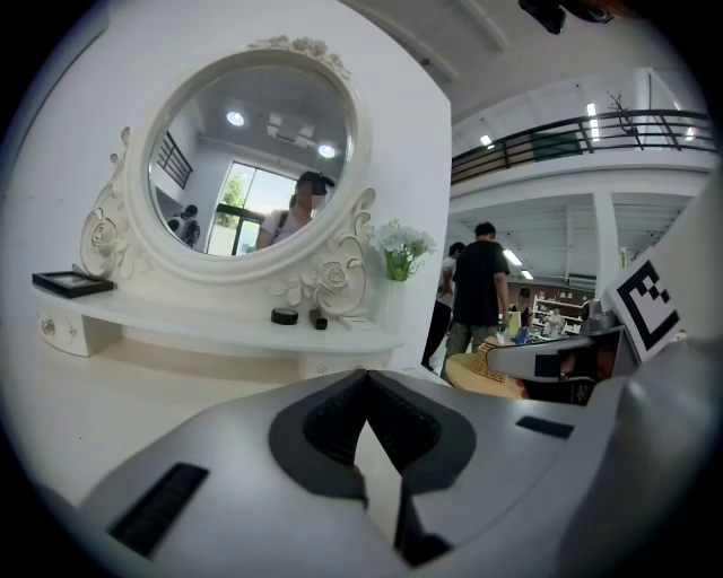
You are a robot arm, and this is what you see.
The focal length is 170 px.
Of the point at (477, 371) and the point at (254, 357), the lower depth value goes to the point at (254, 357).
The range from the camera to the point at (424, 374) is 36.5 cm.
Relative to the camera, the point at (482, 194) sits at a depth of 235.5 cm.
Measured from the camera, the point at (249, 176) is 27.2 cm away.
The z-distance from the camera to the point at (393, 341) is 31.9 cm.
